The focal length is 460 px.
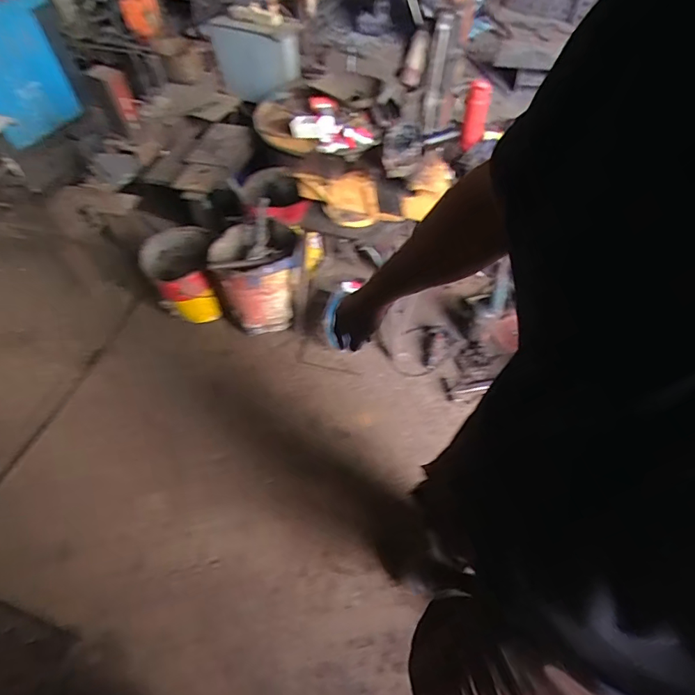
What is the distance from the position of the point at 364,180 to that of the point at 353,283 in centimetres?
58.1

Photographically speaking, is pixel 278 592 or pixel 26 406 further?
pixel 26 406

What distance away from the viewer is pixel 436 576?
1207 millimetres

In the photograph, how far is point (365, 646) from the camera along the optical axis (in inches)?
46.20

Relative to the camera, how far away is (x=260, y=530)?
133.5 cm

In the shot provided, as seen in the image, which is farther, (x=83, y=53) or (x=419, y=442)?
(x=83, y=53)

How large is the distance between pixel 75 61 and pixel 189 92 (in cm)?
65.6

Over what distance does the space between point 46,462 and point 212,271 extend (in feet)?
2.657

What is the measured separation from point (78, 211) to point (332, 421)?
45.28 inches

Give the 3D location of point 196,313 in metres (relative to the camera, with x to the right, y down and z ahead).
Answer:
(-0.558, -0.124, 1.692)

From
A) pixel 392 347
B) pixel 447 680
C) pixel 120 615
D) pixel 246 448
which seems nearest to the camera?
pixel 447 680

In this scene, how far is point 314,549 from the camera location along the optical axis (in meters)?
1.314

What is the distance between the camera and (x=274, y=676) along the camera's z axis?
115.0 centimetres

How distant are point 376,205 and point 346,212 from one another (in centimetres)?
9.0

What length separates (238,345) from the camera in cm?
169.8

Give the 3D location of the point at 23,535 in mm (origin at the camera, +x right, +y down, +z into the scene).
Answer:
(-950, 550, 1347)

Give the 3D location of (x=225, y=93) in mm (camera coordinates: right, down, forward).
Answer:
(-541, -1123, 2033)

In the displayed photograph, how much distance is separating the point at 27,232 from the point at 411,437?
1443 millimetres

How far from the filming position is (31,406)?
5.051 feet

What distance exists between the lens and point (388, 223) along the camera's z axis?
4.547 feet

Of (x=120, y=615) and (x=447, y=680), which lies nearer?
(x=447, y=680)

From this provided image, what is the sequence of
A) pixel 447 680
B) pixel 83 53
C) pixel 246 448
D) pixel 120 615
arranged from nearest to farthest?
1. pixel 447 680
2. pixel 120 615
3. pixel 246 448
4. pixel 83 53

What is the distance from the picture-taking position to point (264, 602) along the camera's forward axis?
1.248 m
